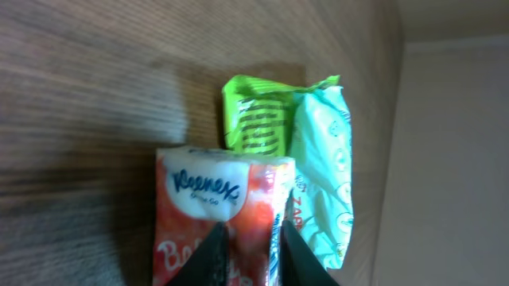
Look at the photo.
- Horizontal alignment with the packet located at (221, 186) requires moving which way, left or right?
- Left.
